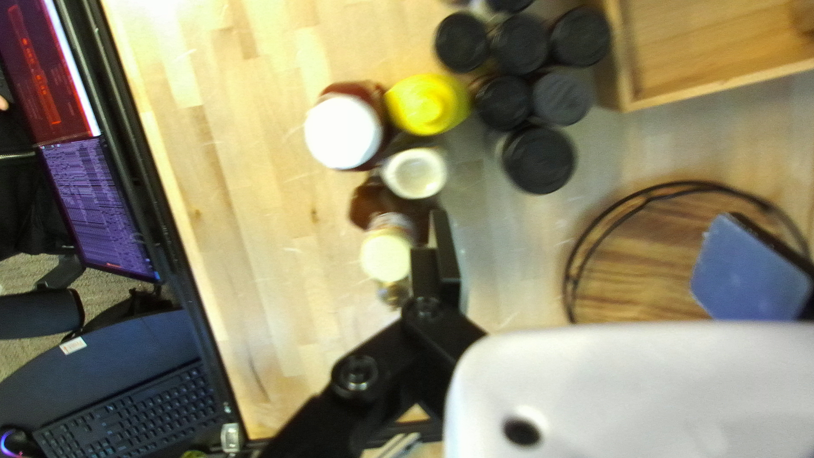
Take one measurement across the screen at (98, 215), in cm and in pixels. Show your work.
Physical size ≈ 16.9 cm
Endpoints: (69, 142), (122, 274)
Size in the image = sqrt((122 - 69)^2 + (274 - 142)^2) = 142 px
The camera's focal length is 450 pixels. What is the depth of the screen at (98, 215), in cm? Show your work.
Distance = focal length * physical size / size in the image = 450 * 16.9 / 142 = 53.6 cm
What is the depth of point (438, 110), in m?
0.313
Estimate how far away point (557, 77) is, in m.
0.342
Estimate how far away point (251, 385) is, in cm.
58.2
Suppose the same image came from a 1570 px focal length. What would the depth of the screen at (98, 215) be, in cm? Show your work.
Distance = focal length * physical size / size in the image = 1570 * 16.9 / 142 = 186.9 cm
